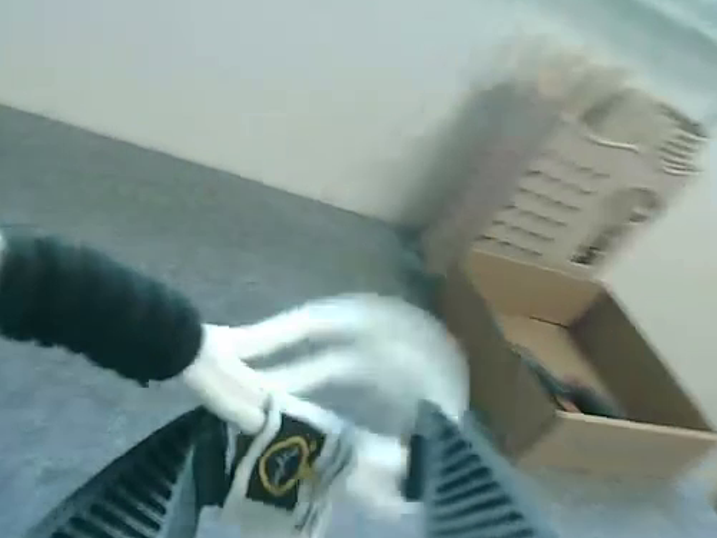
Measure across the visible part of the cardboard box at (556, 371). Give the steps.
Real size ≈ 20.8 cm
Edges: (469, 255), (635, 475)
Apparent size = √((635 - 469)² + (475 - 255)²) = 276 px
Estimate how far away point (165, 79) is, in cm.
48.8
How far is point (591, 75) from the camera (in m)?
0.549
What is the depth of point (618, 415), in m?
0.550
